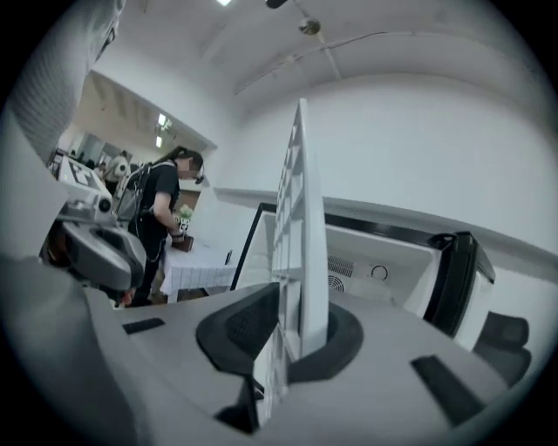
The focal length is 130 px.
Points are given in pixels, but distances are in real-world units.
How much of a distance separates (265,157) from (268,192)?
45.3cm

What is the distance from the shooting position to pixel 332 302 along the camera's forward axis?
0.231ft

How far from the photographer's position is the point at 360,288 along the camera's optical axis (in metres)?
0.32

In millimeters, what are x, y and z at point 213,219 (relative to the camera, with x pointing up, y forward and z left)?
(1, 1955, 1075)

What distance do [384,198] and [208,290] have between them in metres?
2.17

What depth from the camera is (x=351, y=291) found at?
329 millimetres

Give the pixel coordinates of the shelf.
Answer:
(301, 226)

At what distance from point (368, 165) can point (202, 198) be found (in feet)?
7.65

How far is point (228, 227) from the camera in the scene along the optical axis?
161.2 centimetres

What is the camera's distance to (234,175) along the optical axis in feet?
5.36

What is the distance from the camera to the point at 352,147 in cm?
78.6

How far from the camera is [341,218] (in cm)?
22.4

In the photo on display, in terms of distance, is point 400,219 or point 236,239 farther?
point 236,239

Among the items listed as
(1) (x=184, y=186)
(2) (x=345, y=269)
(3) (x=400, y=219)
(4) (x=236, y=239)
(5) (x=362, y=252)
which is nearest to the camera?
(5) (x=362, y=252)

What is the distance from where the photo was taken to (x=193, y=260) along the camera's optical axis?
889 mm

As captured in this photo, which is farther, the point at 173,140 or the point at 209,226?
the point at 173,140

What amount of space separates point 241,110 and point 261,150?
151.1 centimetres

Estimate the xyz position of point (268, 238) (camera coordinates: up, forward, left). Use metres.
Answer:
(-0.052, 0.366, 0.036)
